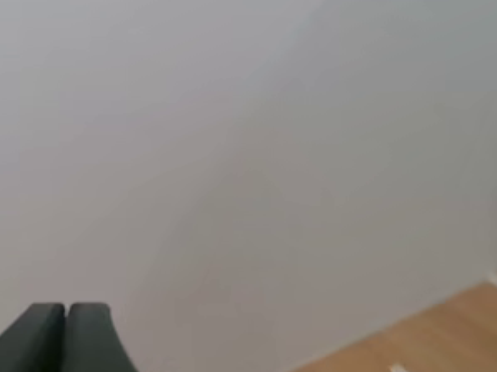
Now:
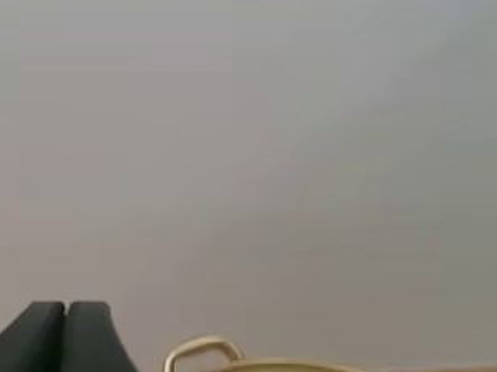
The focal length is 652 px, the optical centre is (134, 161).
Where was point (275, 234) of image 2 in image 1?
[151, 319]
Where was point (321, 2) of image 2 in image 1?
[132, 150]
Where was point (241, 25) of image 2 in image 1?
[78, 185]
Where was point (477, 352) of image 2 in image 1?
[319, 345]
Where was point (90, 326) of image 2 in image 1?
on the gripper
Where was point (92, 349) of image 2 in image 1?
on the gripper
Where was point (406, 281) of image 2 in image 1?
[255, 317]
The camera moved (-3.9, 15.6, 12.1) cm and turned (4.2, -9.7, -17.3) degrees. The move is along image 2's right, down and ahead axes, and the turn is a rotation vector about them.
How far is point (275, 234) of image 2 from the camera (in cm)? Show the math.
Same point in image 1: (151, 319)
Lens distortion: small
Corrected for the turn = (151, 319) rotated by (-4.2, 9.7, 17.3) degrees = (206, 387)
Parallax in y = 387 - 234 = 153 px
Pixels from centre = 387 - 161 = 226 px
Depth = (focal length × move down - pixels from centre × move ahead) / parallax = (652 × 15.6 - 226 × 12.1) / 153 = (10171.2 - 2734.6) / 153 = 7436.6 / 153 = 48.6 cm
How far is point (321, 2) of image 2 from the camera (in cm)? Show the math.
Same point in image 1: (132, 150)
Lens distortion: small
Corrected for the turn = (132, 150) rotated by (-4.2, 9.7, 17.3) degrees = (238, 214)
Parallax in y = 214 - 2 = 212 px
Pixels from centre = 214 - 161 = 53 px
Depth = (focal length × move down - pixels from centre × move ahead) / parallax = (652 × 15.6 - 53 × 12.1) / 212 = (10171.2 - 641.3) / 212 = 9529.9 / 212 = 45.0 cm
